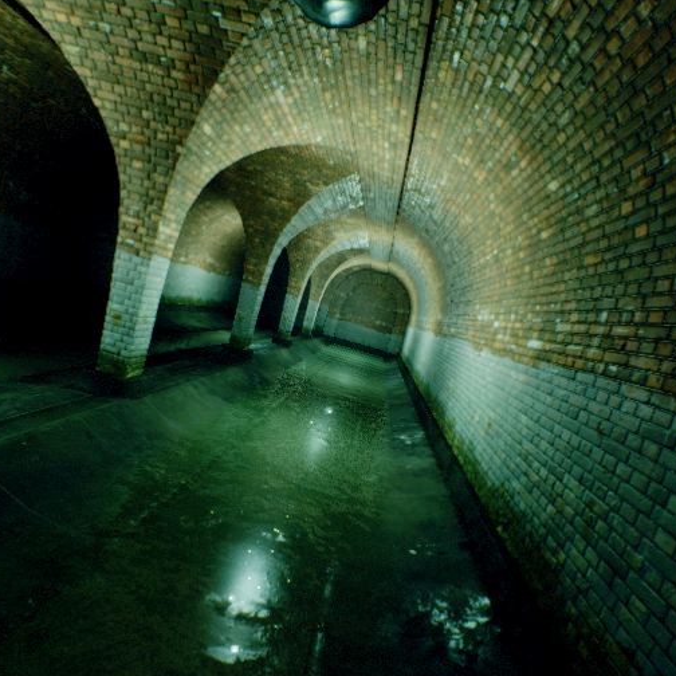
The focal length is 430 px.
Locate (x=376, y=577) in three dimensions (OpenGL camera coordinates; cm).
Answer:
(33, -212, -366)

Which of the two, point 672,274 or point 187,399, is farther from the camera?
point 187,399

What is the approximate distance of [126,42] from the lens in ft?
14.7

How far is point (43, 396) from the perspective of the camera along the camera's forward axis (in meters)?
4.80

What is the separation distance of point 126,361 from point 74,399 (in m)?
0.78

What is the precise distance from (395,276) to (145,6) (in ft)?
66.2

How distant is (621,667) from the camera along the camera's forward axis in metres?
2.06

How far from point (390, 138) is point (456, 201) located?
63.8 inches

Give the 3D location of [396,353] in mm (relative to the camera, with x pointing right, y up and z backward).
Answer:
(3332, -962, -24792)

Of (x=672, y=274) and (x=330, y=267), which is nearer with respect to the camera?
(x=672, y=274)

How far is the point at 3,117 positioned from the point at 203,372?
227 inches

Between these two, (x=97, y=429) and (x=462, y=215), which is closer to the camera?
(x=97, y=429)

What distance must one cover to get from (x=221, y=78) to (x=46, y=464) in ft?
13.5

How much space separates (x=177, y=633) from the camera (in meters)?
2.70

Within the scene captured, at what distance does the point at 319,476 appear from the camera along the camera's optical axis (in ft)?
19.4

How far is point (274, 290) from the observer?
2575cm

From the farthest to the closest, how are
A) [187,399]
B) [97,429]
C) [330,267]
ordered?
[330,267] → [187,399] → [97,429]

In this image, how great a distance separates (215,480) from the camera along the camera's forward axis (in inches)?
195

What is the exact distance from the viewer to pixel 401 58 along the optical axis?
424 cm

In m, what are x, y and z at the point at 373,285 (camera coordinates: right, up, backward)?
(2.03, 2.99, -25.18)

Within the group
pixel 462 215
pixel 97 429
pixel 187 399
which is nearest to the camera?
pixel 97 429

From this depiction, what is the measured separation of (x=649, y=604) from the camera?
2014 millimetres

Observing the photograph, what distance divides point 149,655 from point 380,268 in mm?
20575
